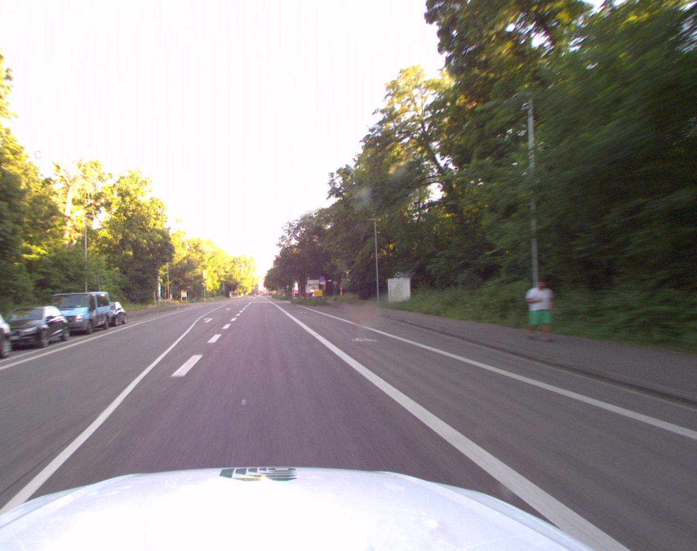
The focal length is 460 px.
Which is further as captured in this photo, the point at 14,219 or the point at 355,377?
the point at 14,219

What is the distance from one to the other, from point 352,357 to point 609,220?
932 centimetres

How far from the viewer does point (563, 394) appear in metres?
7.69

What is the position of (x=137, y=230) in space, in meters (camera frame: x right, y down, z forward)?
(-28.27, -6.02, 57.63)

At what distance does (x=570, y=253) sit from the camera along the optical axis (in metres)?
18.4

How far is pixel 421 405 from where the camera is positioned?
6458 millimetres

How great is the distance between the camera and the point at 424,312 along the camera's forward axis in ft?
102

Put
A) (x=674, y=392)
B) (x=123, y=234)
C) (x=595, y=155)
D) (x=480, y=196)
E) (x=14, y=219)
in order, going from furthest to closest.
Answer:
(x=123, y=234) > (x=14, y=219) > (x=480, y=196) > (x=595, y=155) > (x=674, y=392)

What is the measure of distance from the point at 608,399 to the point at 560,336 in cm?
794

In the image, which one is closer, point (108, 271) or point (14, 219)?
point (14, 219)

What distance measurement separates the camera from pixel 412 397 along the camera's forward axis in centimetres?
693

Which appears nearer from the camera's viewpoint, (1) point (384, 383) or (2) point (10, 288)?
(1) point (384, 383)

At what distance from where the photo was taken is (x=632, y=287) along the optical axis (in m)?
16.1

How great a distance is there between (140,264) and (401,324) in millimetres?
47571

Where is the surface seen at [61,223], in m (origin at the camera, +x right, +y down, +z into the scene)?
(-21.69, -3.91, 31.49)

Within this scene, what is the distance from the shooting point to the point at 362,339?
1519 centimetres

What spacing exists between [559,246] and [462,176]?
471 centimetres

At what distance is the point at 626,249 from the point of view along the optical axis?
16.2 metres

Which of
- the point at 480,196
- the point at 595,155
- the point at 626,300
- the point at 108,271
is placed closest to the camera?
the point at 595,155

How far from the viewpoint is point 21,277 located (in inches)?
963

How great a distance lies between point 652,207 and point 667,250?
6.76 feet

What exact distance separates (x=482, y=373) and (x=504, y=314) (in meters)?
13.7

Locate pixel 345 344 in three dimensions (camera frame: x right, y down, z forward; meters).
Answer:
(-0.22, 1.97, 13.55)
